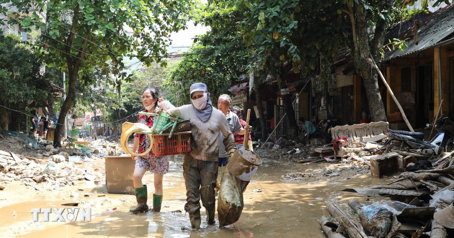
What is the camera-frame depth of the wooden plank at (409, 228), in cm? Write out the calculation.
Edges: (399, 227), (421, 227)
Real size across the line of sight ≈ 20.2 cm
Apparent size = 421 - 399 = 22 px
Focal length ≈ 380 px
Distance = focal length * real size / apparent size = 380 * 20.2 / 22 = 348.9 cm
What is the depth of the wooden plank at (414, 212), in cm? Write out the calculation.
Edges: (401, 212), (435, 211)
Real size across the line of sight ≈ 31.9 cm
Apparent size = sqrt((435 - 401)^2 + (212 - 211)^2) = 34 px
Distance = focal length * real size / apparent size = 380 * 31.9 / 34 = 356.5 cm
